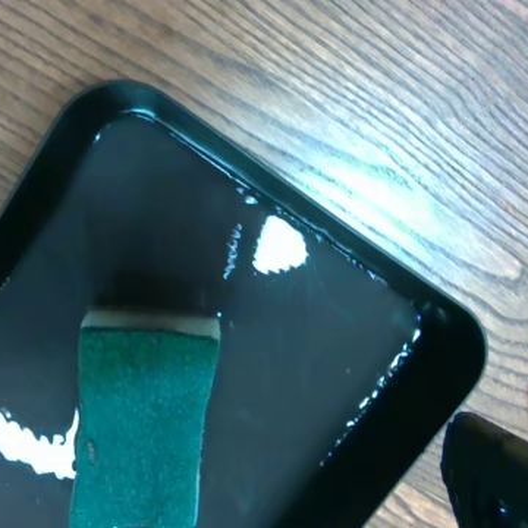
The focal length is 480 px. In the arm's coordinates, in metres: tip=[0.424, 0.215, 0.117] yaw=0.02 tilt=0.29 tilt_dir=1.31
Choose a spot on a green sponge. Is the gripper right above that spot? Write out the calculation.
Green sponge: pixel (147, 357)
Spot straight below the gripper: (189, 292)
Gap right in the picture: about -0.017 m
Gap up in the picture: about -0.019 m
Picture right, in the arm's axes = (cos(yaw), sin(yaw)) = (cos(0.02), sin(0.02)) = (1.000, 0.020)
Picture up, in the arm's axes = (-sin(yaw), cos(yaw)) = (-0.020, 1.000)
Move = gap right * picture right + gap up * picture up = -0.017 * (1.000, 0.020) + (-0.019) * (-0.020, 1.000) = (-0.017, -0.019) m
New position = tip + move = (0.424, 0.215) + (-0.017, -0.019) = (0.407, 0.196) m
Distance to move = sqrt((-0.017)^2 + (-0.019)^2) = 0.025 m
Lined up (within 0.02 m)? 0.025 >= 0.02, so no
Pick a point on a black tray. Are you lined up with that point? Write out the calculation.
Black tray: pixel (150, 219)
Spot straight below the gripper: (189, 292)
Gap right in the picture: about -0.017 m
Gap up in the picture: about 0.032 m
Picture right, in the arm's axes = (cos(yaw), sin(yaw)) = (cos(0.02), sin(0.02)) = (1.000, 0.020)
Picture up, in the arm's axes = (-sin(yaw), cos(yaw)) = (-0.020, 1.000)
Move = gap right * picture right + gap up * picture up = -0.017 * (1.000, 0.020) + 0.032 * (-0.020, 1.000) = (-0.018, 0.032) m
New position = tip + move = (0.424, 0.215) + (-0.018, 0.032) = (0.406, 0.247) m
Distance to move = sqrt((-0.018)^2 + 0.032^2) = 0.037 m
Lined up (within 0.02 m)? 0.037 >= 0.02, so no
